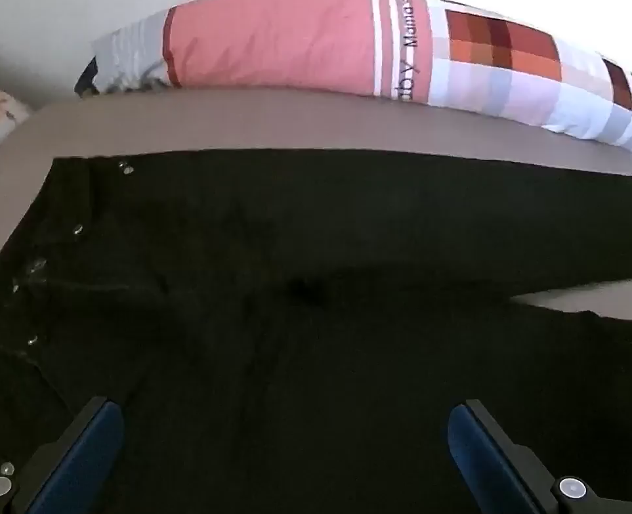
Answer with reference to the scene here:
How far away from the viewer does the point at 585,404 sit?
23.1 cm

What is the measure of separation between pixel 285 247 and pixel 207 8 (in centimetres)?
42.5

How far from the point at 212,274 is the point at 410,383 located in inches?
6.23

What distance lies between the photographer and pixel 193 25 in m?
0.50

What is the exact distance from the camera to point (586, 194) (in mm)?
419

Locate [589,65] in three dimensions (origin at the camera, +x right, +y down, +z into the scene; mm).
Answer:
(415, -294, 462)

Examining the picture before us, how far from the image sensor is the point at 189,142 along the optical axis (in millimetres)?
443

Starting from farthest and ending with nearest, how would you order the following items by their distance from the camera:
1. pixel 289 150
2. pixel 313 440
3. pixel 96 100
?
1. pixel 96 100
2. pixel 289 150
3. pixel 313 440

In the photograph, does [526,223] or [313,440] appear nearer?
[313,440]

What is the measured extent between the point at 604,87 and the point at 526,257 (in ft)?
1.27

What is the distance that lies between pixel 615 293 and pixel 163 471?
0.41 metres

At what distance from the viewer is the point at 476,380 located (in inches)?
9.69

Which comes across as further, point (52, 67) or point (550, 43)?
point (52, 67)

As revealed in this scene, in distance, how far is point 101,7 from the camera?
52.6cm

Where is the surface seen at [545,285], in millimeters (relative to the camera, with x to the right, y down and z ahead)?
(200, 21, 314)

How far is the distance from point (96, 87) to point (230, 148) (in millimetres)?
341

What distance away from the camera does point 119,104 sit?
1.736 ft

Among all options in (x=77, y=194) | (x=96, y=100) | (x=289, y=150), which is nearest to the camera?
(x=77, y=194)

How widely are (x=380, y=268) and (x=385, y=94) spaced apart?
329mm

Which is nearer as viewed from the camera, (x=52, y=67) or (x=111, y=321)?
(x=111, y=321)

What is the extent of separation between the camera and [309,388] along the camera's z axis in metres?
0.24

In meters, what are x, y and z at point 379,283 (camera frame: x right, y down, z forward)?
(0.047, 0.019, 0.297)

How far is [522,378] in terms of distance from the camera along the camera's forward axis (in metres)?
0.25
